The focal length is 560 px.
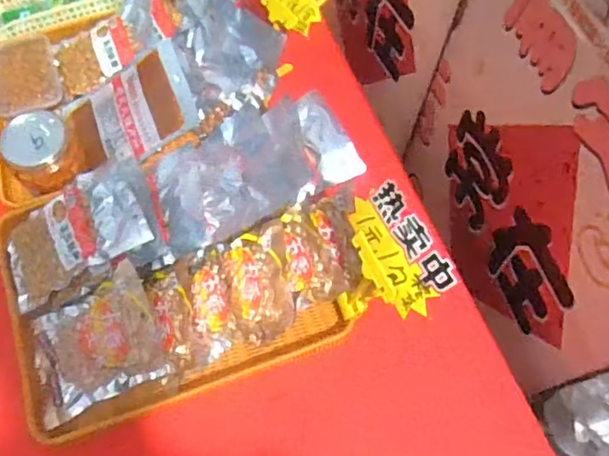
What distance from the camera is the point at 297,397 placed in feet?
2.769

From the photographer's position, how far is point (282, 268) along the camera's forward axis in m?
0.743

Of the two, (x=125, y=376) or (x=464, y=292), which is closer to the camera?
(x=125, y=376)

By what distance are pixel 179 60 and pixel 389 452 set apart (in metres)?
0.669

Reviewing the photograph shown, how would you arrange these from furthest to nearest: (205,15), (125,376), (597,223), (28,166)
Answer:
(205,15) → (28,166) → (125,376) → (597,223)

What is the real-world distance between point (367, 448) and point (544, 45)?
0.575 metres

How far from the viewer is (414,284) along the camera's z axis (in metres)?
0.612

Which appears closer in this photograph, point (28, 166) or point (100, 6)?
point (28, 166)

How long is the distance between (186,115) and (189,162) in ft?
0.321

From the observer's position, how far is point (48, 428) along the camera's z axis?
27.75 inches

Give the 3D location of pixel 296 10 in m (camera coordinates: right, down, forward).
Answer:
(-0.012, -0.318, 0.809)

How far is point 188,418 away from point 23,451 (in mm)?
226

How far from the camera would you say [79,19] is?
37.97 inches

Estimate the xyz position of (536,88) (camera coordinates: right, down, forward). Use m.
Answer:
(0.276, -0.168, 0.693)

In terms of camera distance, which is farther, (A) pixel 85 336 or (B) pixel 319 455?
(B) pixel 319 455

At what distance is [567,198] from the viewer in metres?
0.690

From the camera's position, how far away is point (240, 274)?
2.473ft

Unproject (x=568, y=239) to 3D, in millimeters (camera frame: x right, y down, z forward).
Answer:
(317, 13, 708)

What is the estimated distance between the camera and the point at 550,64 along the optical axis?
25.88 inches

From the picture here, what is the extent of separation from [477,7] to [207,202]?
1.480 ft

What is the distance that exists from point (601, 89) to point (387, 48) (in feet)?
1.691

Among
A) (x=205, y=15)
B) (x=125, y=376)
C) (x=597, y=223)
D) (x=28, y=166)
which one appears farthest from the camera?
(x=205, y=15)

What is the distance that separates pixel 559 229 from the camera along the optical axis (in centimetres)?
71.9
